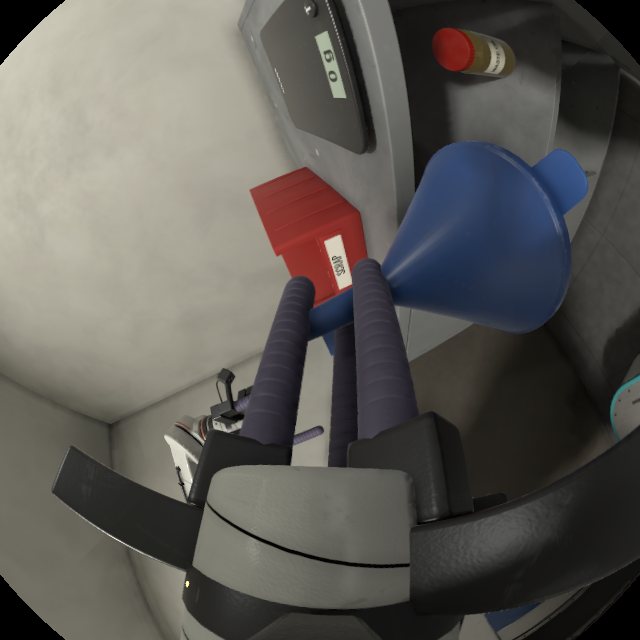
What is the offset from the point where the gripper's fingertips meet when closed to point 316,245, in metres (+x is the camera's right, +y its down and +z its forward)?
(-0.018, -0.139, 0.359)

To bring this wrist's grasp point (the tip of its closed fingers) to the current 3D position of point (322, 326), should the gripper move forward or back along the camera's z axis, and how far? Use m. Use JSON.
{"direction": "back", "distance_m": 0.031}

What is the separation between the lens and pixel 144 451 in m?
0.986

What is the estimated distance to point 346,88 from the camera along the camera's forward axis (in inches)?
4.85

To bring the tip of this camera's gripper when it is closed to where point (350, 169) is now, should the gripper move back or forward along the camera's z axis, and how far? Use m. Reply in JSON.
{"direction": "forward", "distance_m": 0.113}

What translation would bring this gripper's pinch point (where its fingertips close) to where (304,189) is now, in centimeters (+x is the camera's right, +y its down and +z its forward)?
(-3.6, -19.9, 22.8)

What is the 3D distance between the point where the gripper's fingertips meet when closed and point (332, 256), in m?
0.211

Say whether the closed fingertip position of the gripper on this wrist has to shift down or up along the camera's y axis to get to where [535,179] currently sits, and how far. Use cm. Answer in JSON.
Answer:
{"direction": "up", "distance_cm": 3.9}

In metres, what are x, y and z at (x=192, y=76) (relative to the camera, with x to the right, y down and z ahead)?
(-0.267, -0.509, 0.281)

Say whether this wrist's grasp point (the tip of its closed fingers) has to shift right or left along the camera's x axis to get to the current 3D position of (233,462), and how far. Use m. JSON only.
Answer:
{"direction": "left", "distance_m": 0.033}

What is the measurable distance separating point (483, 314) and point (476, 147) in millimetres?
80

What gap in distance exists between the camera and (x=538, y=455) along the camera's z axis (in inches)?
22.11

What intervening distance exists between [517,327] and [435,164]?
9.7cm

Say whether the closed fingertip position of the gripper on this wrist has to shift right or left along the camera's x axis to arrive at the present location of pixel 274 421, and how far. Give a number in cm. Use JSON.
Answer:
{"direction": "left", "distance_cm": 2.4}

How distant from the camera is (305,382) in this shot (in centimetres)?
99.7

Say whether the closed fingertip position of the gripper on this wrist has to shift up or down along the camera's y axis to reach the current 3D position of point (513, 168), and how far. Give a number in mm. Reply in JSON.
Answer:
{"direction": "up", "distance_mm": 45}

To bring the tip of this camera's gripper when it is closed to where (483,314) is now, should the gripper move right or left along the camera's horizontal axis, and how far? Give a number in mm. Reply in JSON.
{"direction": "right", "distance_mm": 67}

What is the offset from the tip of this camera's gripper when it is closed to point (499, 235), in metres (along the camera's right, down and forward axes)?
(0.060, -0.017, -0.065)

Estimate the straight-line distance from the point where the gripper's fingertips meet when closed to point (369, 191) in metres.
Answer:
0.166

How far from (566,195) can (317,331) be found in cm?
12.3
